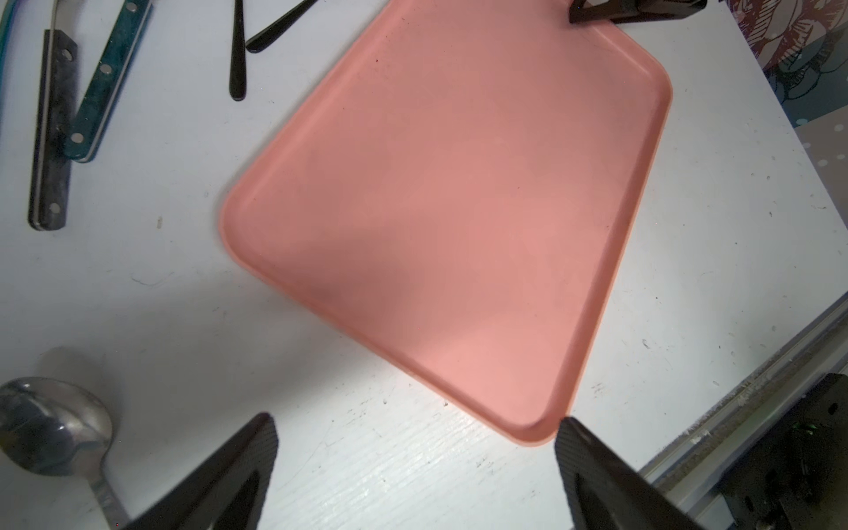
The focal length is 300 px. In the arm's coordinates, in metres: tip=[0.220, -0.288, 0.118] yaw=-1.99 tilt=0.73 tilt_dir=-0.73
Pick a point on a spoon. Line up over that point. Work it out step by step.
Spoon: at (77, 427)
Where the gripper would land: (378, 378)
Gap right in the picture ~ -0.152 m
Gap up in the picture ~ -0.015 m
Picture right, in the arm's axes = (cos(yaw), sin(yaw)) = (cos(-1.99), sin(-1.99)) = (-0.407, -0.913)
Picture up, in the arm's axes = (-sin(yaw), cos(yaw)) = (0.913, -0.407)
Move = gap right * picture right + gap up * picture up = -0.152 * (-0.407, -0.913) + (-0.015) * (0.913, -0.407) = (0.048, 0.145) m
New position = tip + move = (0.220, -0.288) + (0.048, 0.145) = (0.268, -0.143) m
Length of the move = sqrt(0.048**2 + 0.145**2) = 0.153 m
Already lined up (within 0.02 m)? 0.153 >= 0.02, so no
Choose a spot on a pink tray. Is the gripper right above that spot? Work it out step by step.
Pink tray: at (434, 206)
Where the gripper would land: (378, 378)
Gap right in the picture ~ 0.040 m
Gap up in the picture ~ 0.115 m
Picture right, in the arm's axes = (cos(yaw), sin(yaw)) = (cos(-1.99), sin(-1.99)) = (-0.407, -0.913)
Picture up, in the arm's axes = (-sin(yaw), cos(yaw)) = (0.913, -0.407)
Move = gap right * picture right + gap up * picture up = 0.040 * (-0.407, -0.913) + 0.115 * (0.913, -0.407) = (0.089, -0.083) m
New position = tip + move = (0.220, -0.288) + (0.089, -0.083) = (0.309, -0.371) m
Length of the move = sqrt(0.089**2 + (-0.083)**2) = 0.122 m
Lined up (within 0.02 m)? 0.122 >= 0.02, so no
